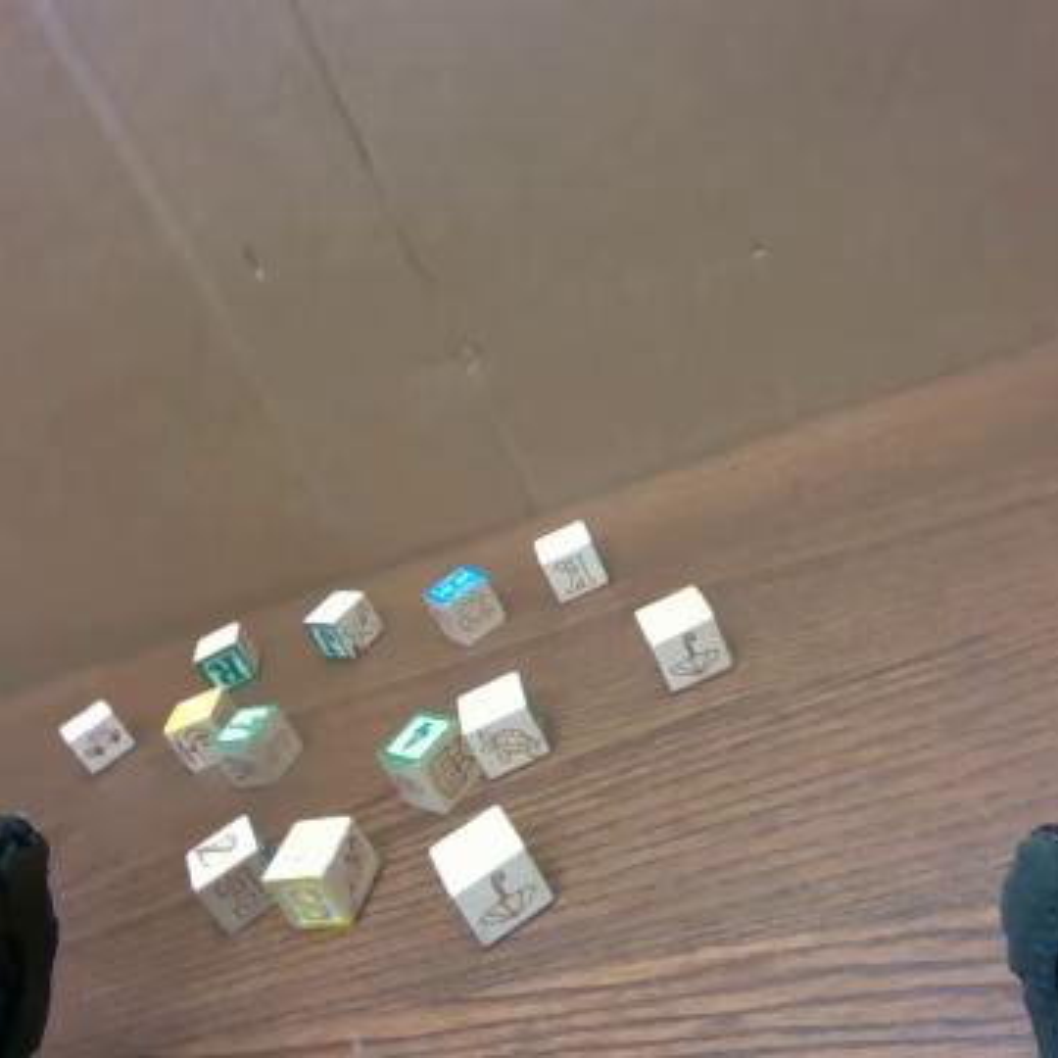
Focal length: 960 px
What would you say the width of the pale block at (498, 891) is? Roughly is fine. Somewhere near 3 cm.
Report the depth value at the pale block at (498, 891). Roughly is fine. It's about 33 cm away.
